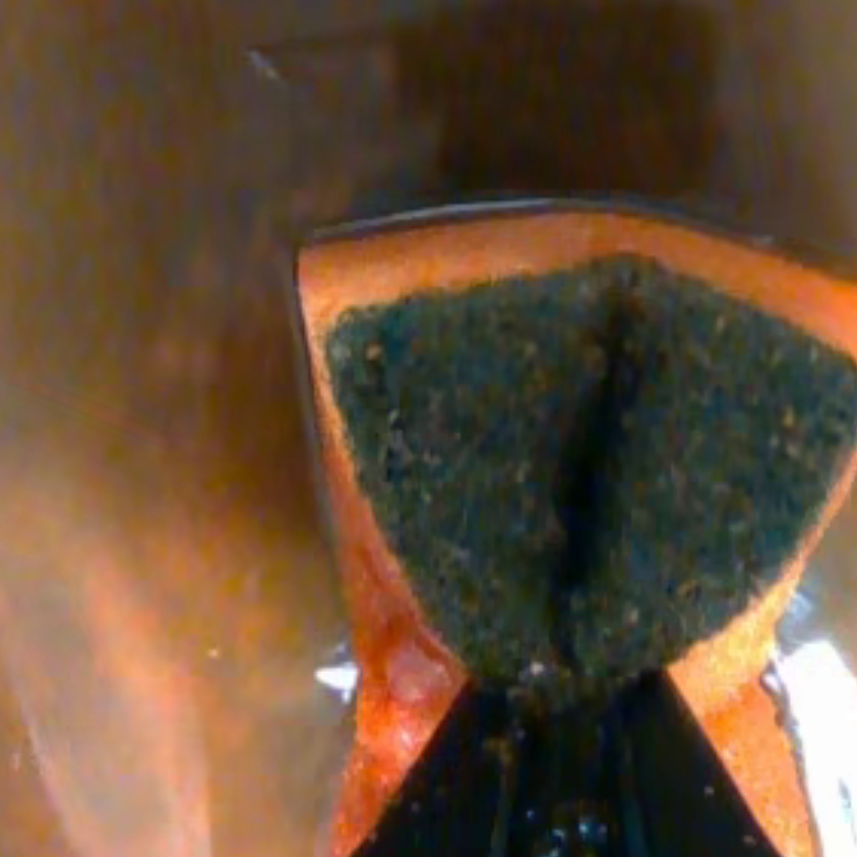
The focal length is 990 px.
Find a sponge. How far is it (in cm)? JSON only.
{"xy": [602, 425], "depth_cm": 8.0}
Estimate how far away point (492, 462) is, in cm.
7.9
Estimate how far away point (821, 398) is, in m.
0.08
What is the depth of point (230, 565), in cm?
10.9
